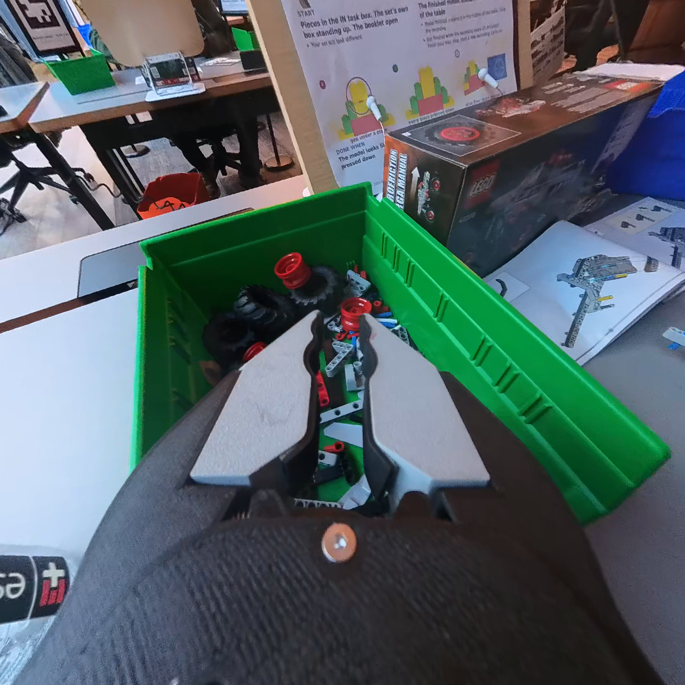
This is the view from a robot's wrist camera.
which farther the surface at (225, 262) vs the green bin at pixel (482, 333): The surface at (225, 262)
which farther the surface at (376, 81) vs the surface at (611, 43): The surface at (611, 43)
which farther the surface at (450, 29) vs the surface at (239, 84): The surface at (239, 84)
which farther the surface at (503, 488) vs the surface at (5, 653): The surface at (5, 653)
